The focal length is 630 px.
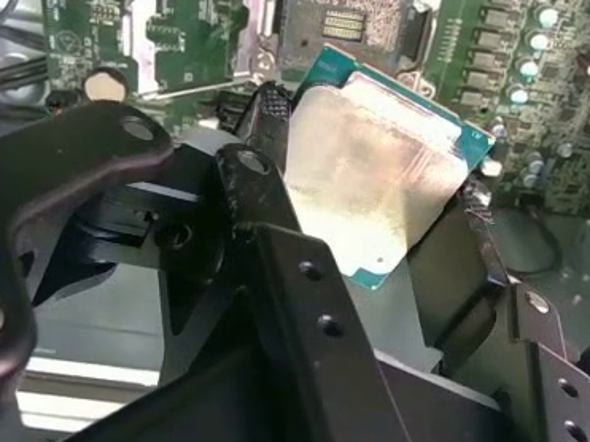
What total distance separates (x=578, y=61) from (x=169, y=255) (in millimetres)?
262

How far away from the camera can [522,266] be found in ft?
1.044

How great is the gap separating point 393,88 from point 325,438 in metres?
0.088

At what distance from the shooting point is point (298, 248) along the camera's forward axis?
3.53 inches

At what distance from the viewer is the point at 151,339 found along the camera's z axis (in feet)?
0.793

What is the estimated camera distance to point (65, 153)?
3.54 inches

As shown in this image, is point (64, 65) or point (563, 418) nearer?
point (563, 418)

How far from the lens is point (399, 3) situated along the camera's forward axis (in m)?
0.285

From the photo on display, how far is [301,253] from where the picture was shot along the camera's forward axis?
89 millimetres

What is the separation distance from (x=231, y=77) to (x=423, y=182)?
0.194 m

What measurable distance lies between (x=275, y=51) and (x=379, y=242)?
0.574ft

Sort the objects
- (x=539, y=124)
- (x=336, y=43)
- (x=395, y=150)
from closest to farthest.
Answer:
1. (x=395, y=150)
2. (x=336, y=43)
3. (x=539, y=124)

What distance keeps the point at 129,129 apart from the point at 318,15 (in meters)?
0.208

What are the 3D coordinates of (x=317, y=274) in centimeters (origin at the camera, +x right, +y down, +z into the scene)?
(0.3, 0.7, 8.8)

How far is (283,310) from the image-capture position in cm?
7.7

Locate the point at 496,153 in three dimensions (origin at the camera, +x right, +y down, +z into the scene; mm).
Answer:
(101, -34, 312)

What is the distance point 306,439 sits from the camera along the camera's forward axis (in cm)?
6.4

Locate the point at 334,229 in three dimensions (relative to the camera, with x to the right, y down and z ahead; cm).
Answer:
(1.0, 0.2, 15.1)

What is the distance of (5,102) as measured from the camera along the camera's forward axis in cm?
35.1

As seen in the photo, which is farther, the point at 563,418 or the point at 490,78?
the point at 490,78

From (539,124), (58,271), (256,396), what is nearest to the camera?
(256,396)

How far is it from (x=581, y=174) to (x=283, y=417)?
0.315m

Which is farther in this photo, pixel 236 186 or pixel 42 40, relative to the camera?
pixel 42 40
